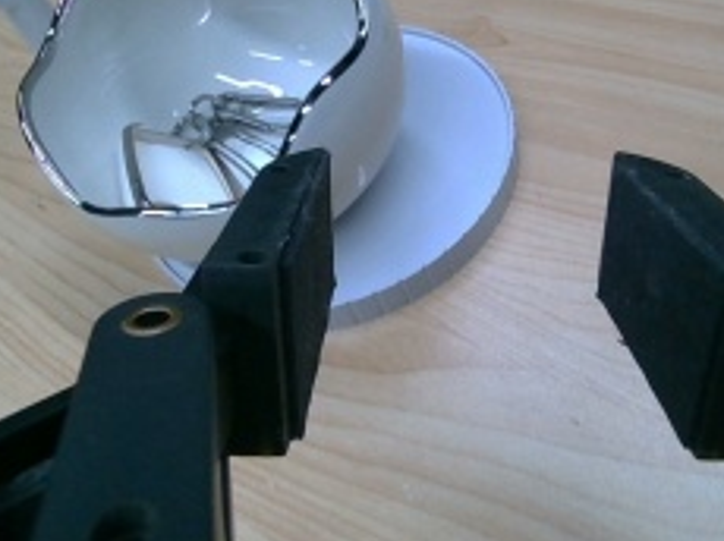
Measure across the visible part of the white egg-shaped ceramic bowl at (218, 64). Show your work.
Real size ~ 13.2 cm
Opposite edges: (28, 136), (392, 15)
Size in pixels = sqrt((392 - 28)**2 + (136 - 15)**2) = 384 px
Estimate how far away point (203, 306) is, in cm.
7.3
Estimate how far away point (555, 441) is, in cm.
21.5
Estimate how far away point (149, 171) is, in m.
0.275
